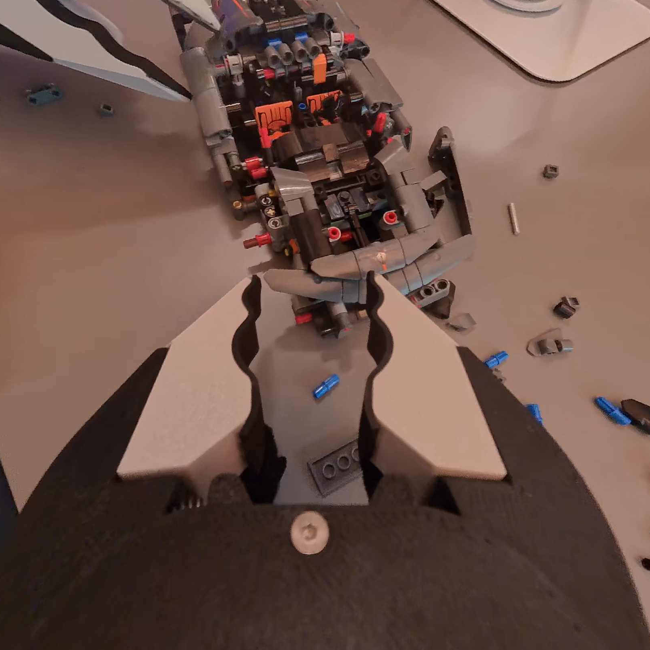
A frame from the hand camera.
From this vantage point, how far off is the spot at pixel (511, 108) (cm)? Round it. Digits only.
25

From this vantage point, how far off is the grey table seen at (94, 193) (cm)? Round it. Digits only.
20

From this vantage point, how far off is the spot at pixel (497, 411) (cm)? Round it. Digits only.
8

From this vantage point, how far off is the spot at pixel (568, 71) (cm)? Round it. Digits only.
27

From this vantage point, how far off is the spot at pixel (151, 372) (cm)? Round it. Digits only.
8

